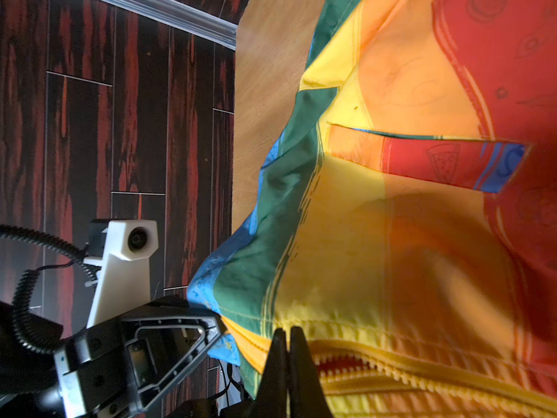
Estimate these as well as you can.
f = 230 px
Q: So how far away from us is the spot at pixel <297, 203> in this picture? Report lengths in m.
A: 0.18 m
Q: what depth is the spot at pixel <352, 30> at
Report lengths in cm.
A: 17 cm
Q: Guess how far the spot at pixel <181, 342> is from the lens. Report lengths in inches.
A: 7 in
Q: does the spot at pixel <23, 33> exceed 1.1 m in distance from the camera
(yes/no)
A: no
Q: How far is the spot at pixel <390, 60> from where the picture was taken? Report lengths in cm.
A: 15 cm
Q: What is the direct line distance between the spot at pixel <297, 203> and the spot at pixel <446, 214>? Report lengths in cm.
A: 9 cm
